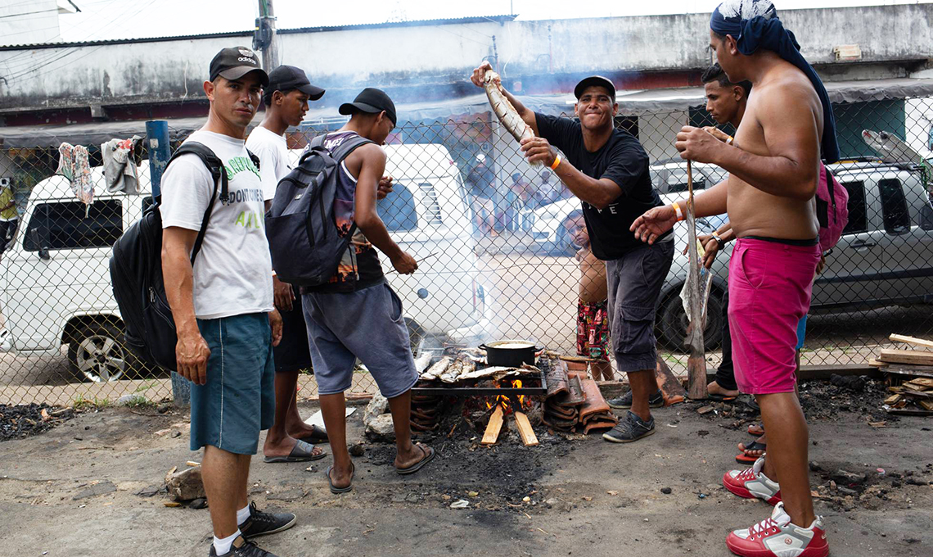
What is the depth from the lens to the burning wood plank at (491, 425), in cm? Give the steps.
Edges: (501, 406), (487, 444)
Physical size across the view ≈ 25.3 cm
Size in pixels = sqrt((501 - 487)^2 + (444 - 406)^2) = 40 px
Focal length ≈ 690 px
Depth = focal length * physical size / size in pixels = 690 * 25.3 / 40 = 436.4 cm
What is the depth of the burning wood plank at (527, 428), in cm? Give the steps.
Edges: (516, 411), (532, 445)
Physical size across the view ≈ 23.4 cm
Size in pixels = sqrt((532 - 516)^2 + (445 - 411)^2) = 38 px
Depth = focal length * physical size / size in pixels = 690 * 23.4 / 38 = 424.9 cm
